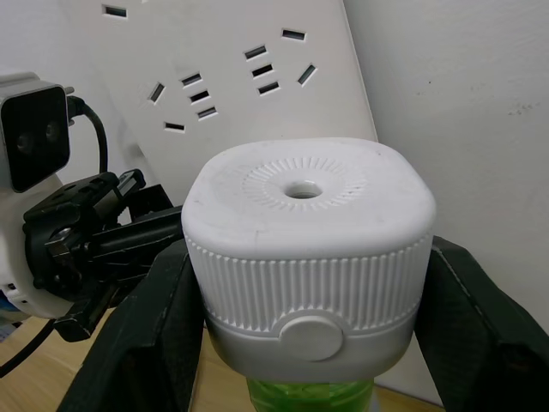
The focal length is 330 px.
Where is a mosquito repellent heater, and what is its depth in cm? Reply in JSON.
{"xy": [309, 249], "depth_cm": 6.0}
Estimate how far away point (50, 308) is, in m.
0.137
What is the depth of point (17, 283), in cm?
12.8
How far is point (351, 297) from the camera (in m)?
0.064
